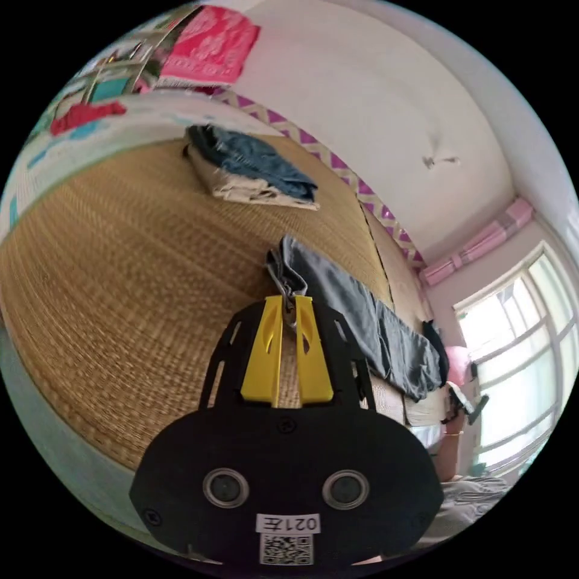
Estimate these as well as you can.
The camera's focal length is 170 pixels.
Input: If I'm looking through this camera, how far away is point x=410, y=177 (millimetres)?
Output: 1657 millimetres
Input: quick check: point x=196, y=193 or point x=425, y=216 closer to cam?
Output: point x=196, y=193
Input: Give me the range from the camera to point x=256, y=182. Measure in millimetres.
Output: 395 millimetres
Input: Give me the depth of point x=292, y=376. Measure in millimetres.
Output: 267 millimetres
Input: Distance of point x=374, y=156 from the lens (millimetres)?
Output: 1603 millimetres
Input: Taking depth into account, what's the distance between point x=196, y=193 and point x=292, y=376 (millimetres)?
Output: 441 millimetres
